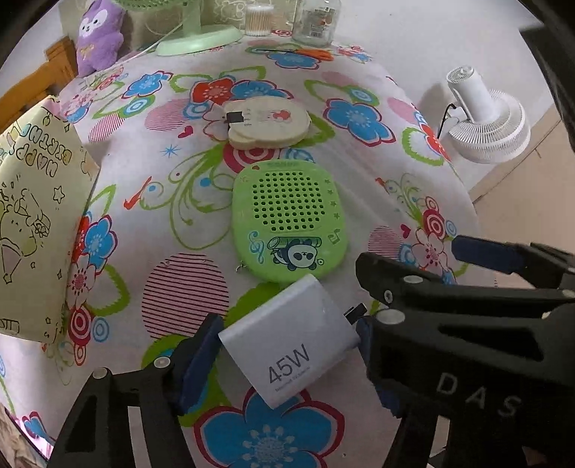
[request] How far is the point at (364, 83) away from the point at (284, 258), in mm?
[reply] 297 mm
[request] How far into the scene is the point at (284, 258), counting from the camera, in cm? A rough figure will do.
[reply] 13 cm
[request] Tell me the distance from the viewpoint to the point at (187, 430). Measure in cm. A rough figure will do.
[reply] 9 cm
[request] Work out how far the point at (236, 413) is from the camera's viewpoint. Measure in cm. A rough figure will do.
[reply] 10 cm
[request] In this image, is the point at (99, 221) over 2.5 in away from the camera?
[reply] Yes
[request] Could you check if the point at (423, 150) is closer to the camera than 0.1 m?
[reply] No
